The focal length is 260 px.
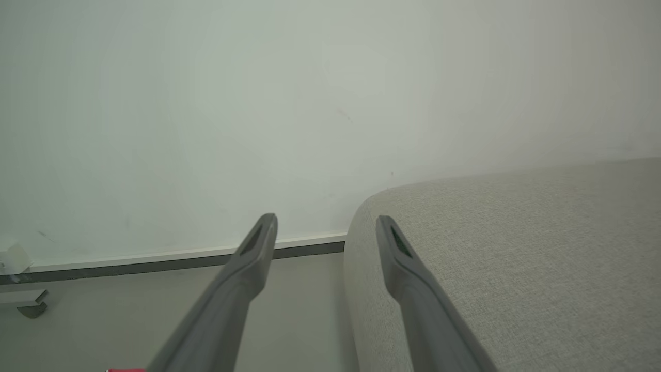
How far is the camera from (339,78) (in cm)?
56.2

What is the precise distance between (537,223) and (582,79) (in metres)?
0.596

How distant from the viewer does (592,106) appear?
0.619 metres

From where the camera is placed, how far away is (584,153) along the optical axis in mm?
689

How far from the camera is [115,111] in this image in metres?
0.561

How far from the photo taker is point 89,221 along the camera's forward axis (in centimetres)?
69.3

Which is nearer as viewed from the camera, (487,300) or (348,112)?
(487,300)

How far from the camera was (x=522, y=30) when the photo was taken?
0.528m

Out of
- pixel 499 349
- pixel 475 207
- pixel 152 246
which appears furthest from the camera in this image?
pixel 152 246

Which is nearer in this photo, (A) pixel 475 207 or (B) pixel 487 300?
(B) pixel 487 300

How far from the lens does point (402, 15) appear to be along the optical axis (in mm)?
508

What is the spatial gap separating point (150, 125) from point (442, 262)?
672 millimetres

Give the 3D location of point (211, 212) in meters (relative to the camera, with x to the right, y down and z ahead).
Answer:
(-0.328, 0.018, 0.709)

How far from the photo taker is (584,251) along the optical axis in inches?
9.23

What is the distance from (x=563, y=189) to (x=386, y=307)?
0.292 m

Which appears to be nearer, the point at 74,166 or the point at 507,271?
the point at 507,271

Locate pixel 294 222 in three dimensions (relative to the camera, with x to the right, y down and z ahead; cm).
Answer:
(-10.2, 4.9, 74.5)

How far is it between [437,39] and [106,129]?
0.781 m

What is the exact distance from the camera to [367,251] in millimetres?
359

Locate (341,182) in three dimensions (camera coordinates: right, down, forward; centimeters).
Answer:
(3.5, -6.5, 69.2)

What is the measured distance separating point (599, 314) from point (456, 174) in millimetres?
568

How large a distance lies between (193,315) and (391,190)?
413 mm

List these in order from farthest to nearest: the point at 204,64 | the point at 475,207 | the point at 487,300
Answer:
the point at 204,64 → the point at 475,207 → the point at 487,300
